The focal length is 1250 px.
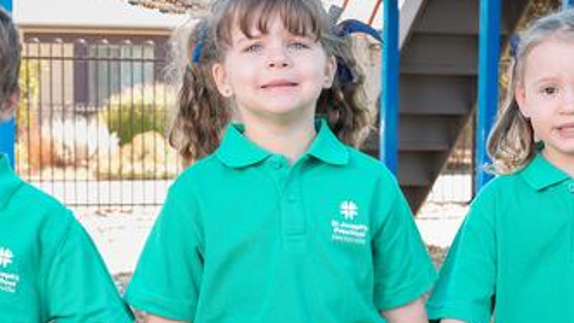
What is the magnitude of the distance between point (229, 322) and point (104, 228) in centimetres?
1078

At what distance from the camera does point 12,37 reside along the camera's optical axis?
251 cm

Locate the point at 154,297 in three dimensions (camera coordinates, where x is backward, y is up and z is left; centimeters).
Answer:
(-245, -26, 26)

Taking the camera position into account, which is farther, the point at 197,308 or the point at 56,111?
the point at 56,111

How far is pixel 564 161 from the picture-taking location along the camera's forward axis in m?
2.55

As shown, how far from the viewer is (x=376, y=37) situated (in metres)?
2.97

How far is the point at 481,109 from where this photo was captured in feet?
22.2

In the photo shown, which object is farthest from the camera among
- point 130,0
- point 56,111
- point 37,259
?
point 56,111

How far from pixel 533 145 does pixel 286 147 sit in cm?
56

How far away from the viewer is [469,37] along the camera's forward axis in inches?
355

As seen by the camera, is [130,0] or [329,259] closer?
[329,259]

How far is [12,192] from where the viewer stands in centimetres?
242

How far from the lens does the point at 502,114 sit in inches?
109

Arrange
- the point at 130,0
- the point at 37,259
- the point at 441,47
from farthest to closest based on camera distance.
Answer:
the point at 130,0 → the point at 441,47 → the point at 37,259

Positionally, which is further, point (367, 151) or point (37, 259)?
point (367, 151)

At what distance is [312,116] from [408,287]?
1.33ft

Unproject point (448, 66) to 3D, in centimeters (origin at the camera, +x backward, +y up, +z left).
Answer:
(-900, 69, -117)

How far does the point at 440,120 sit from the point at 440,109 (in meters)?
0.22

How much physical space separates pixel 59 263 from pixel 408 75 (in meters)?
6.83

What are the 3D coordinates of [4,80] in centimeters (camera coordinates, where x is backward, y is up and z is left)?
(-249, 16, 55)

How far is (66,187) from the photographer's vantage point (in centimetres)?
1763

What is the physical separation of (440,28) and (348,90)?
6.09 m

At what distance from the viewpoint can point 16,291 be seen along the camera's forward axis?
2371 millimetres
